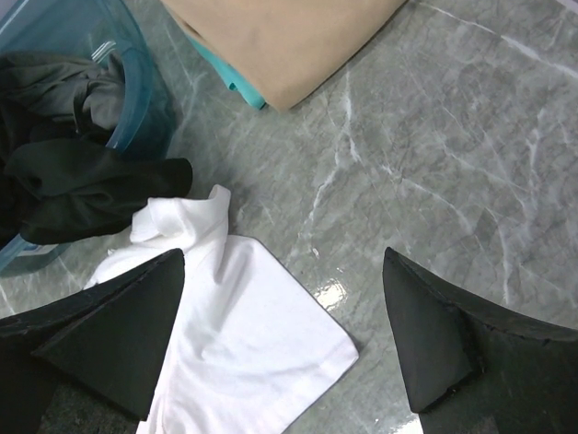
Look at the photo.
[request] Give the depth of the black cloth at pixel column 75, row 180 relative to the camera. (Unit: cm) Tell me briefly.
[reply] Roughly 28.5 centimeters from the viewpoint.
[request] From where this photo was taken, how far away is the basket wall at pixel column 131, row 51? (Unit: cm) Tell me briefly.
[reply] Estimated at 31.6 centimeters.
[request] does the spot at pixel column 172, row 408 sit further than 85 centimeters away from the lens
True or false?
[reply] False
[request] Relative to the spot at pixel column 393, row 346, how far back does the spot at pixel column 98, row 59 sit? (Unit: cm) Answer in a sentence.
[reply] The gap is 17.0 centimeters.
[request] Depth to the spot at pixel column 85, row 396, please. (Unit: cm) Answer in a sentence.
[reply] The camera is 8.1 centimeters from the spot at pixel column 85, row 396.
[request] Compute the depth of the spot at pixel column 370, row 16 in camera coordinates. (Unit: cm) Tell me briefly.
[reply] Around 28.5 centimeters.
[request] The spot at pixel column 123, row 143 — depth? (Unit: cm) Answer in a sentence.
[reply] I'd estimate 30.7 centimeters.
